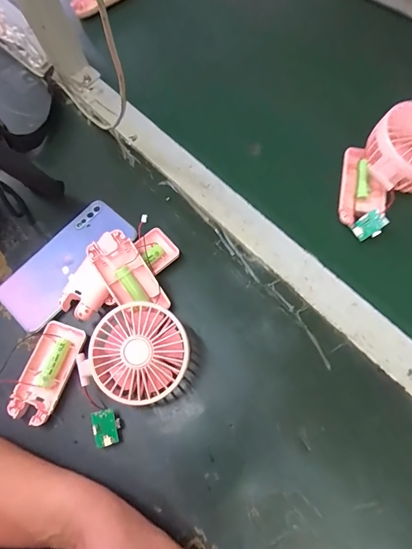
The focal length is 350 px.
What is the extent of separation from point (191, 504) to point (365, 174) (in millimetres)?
367

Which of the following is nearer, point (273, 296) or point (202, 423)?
point (202, 423)

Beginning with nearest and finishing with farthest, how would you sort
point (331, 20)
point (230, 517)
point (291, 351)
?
point (230, 517)
point (291, 351)
point (331, 20)

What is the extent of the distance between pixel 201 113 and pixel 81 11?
27.3 centimetres

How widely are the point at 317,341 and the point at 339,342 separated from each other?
20mm

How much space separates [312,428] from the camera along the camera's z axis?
312 millimetres

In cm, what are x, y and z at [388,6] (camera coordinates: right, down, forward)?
(26.5, -38.9, 51.6)

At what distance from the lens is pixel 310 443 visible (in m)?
0.307

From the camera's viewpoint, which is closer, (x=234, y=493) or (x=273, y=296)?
(x=234, y=493)

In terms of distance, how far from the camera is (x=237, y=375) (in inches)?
13.39

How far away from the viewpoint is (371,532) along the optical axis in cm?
28.3

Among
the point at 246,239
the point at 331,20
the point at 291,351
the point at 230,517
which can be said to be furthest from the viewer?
the point at 331,20

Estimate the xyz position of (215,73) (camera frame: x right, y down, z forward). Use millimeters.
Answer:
(18, -401, 699)

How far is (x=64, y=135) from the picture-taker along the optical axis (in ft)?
1.526

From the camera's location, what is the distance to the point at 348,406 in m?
0.314

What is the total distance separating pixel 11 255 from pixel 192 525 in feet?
1.129

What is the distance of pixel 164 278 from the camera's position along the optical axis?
14.83 inches

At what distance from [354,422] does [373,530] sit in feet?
0.266

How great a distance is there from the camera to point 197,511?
296 mm

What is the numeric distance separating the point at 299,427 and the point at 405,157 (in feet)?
0.908

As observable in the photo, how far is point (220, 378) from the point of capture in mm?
341

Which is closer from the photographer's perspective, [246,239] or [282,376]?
[282,376]

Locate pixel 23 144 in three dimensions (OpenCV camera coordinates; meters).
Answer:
(-0.246, -0.174, 0.466)
